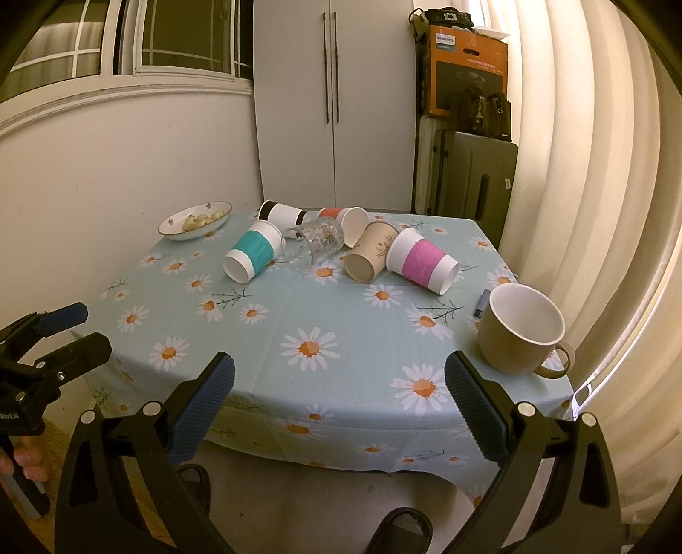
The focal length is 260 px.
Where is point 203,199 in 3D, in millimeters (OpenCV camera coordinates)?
(-652, -409, 1103)

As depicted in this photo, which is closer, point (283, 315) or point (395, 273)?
point (283, 315)

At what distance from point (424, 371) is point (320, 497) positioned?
0.446m

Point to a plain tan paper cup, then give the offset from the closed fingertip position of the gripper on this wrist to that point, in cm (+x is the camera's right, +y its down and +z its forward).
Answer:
(369, 258), offset (4.3, -7.2, 23.2)

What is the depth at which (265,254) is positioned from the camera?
0.399m

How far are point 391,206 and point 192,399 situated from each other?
5.654ft

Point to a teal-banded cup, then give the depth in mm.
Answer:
(252, 256), 380 mm

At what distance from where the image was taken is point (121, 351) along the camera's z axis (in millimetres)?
272

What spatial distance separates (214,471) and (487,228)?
4.683 ft

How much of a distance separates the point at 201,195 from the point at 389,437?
1.242 metres

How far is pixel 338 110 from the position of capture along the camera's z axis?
52.29 inches

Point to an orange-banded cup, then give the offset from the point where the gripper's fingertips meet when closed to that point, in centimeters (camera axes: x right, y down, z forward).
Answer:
[346, 222], offset (1.4, -14.2, 31.4)

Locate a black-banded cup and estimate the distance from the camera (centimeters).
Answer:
(281, 214), 49.1 centimeters

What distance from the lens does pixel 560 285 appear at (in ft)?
2.264

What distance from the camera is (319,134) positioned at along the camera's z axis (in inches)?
56.48

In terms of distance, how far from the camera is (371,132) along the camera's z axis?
1.387 m

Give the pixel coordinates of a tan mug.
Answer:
(522, 336)

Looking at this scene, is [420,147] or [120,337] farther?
[420,147]

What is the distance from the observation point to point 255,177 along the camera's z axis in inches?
64.14

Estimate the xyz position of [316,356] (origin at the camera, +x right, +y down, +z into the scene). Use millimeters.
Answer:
(-24, 81, 282)

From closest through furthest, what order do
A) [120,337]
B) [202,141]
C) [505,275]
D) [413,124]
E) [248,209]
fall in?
[120,337], [505,275], [202,141], [413,124], [248,209]

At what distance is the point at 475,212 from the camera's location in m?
1.082

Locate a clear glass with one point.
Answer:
(313, 241)
